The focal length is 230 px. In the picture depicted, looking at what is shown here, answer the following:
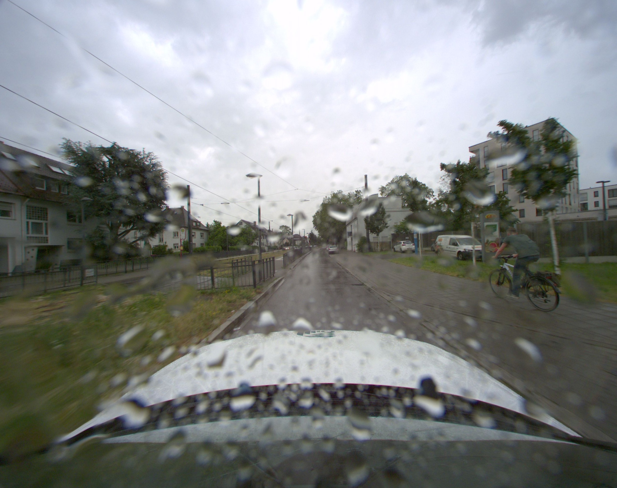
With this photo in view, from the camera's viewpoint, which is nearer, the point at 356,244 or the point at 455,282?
the point at 455,282

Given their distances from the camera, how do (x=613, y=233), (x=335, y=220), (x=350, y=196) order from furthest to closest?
(x=350, y=196)
(x=335, y=220)
(x=613, y=233)

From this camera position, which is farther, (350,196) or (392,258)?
(350,196)

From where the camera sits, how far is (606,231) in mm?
13906

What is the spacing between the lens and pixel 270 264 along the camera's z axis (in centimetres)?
1089

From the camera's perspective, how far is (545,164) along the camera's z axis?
720 cm

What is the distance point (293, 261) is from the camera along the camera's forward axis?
20.1 metres

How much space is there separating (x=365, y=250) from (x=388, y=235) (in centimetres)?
658

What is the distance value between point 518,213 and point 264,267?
5559 centimetres

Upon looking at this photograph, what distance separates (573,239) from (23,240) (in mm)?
40474

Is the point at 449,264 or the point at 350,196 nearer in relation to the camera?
the point at 449,264

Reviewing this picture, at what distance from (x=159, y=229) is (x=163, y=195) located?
13.7 ft

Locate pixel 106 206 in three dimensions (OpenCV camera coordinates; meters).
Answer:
(-19.07, -3.30, 21.32)

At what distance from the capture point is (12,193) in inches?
725

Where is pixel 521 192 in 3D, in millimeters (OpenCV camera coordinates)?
(7129, -1689, 7889)

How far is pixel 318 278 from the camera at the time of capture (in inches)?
422

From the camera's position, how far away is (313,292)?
7.55 metres

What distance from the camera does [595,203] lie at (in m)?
66.2

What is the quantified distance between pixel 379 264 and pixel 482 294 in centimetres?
976

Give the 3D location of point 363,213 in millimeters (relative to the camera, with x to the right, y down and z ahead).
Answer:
(8265, -4746, 37753)

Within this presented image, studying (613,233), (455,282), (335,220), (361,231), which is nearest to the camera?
(455,282)

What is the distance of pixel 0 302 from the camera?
303 inches

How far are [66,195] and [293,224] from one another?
791 inches
